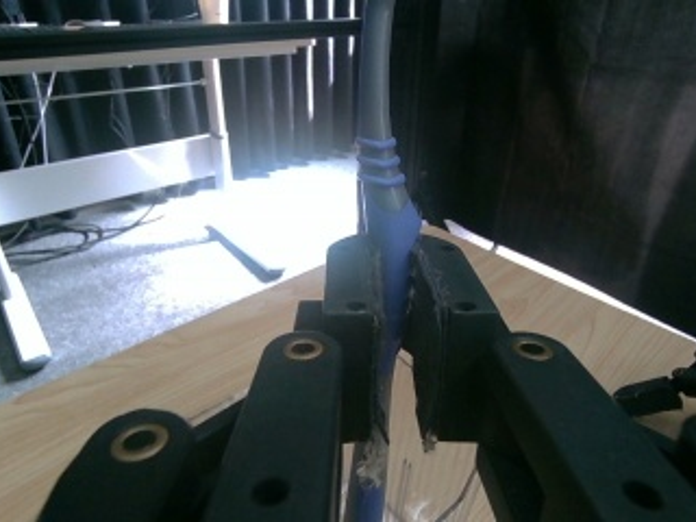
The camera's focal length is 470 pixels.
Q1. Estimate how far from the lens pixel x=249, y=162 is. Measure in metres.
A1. 2.415 metres

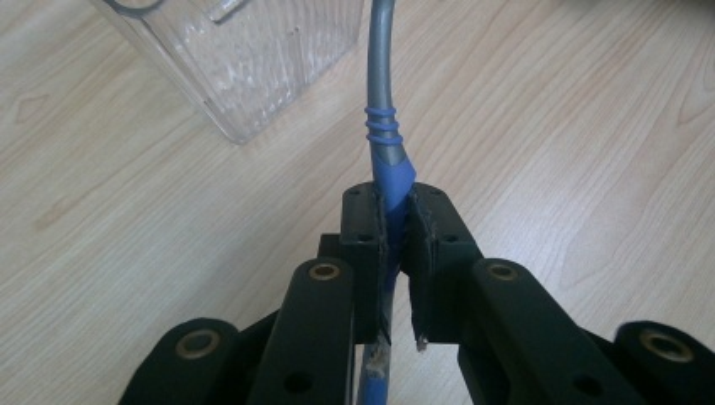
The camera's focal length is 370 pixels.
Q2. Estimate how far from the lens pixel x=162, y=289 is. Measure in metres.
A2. 0.183 metres

